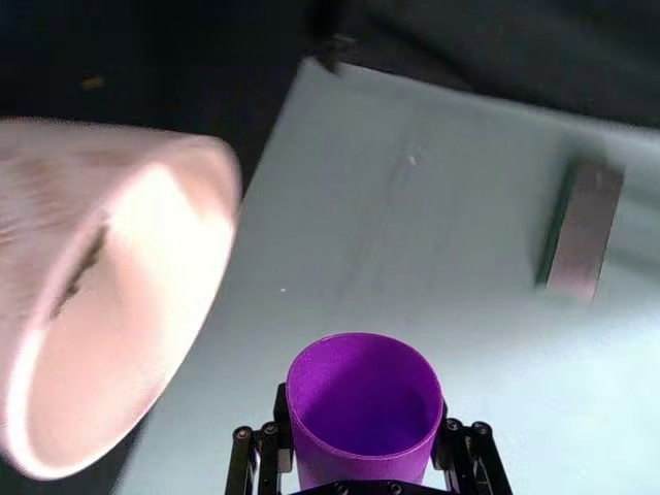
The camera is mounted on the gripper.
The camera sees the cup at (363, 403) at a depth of 162 mm.
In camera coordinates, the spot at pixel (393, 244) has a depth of 762 mm.
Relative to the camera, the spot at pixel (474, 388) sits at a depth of 722 mm.
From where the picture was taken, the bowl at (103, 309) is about 203 mm away.
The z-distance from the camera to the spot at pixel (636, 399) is 725 mm.
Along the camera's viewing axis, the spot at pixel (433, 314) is 742 mm out.
